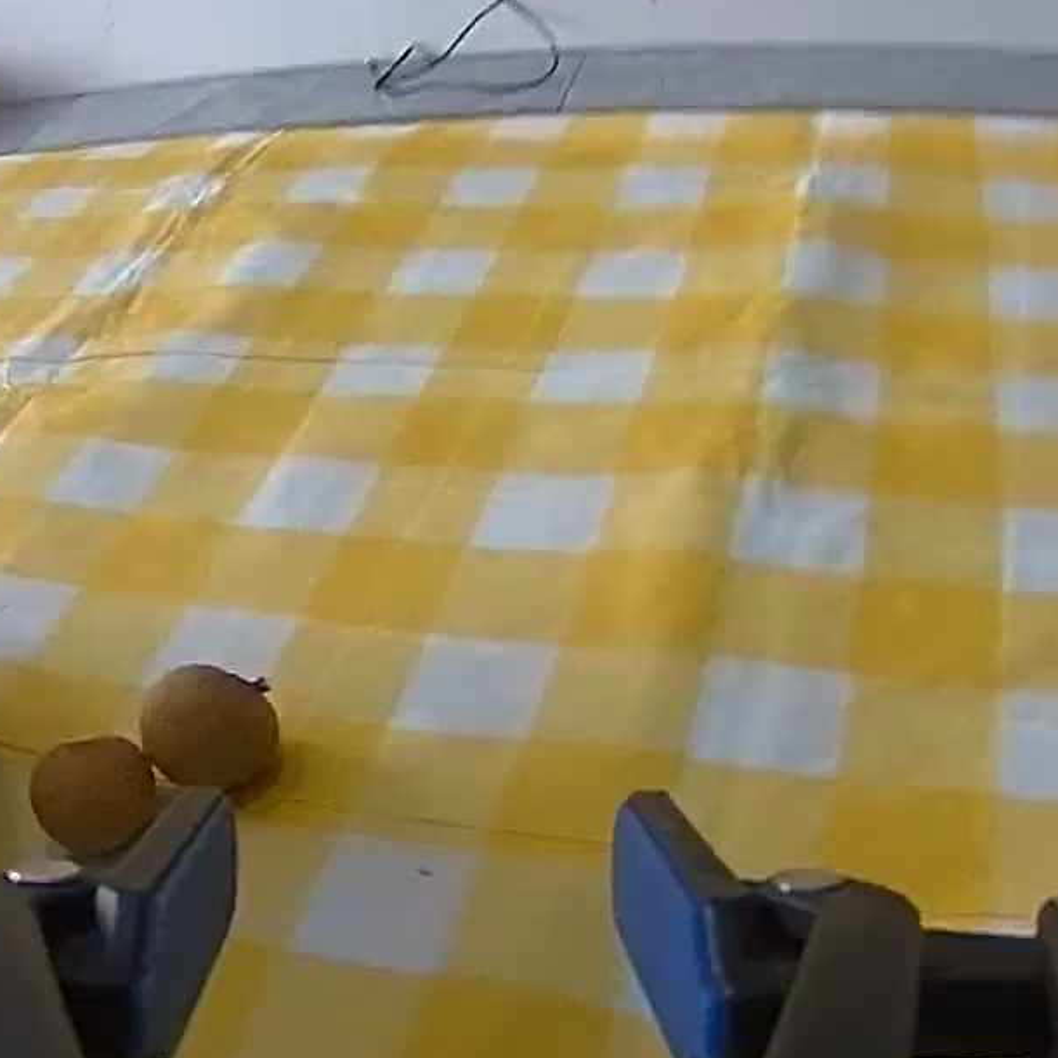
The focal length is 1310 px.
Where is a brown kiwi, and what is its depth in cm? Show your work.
Pixel: (210, 724)
Opposite edges: (141, 727), (278, 727)
Size in the image = 278 - 141 = 137 px
True size ~ 2.8 cm
Distance from the camera = focal length * true size / size in the image = 1310 * 2.8 / 137 = 26.8 cm
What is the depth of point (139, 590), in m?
0.325
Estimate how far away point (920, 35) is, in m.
1.492
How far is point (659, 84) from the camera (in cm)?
152.5
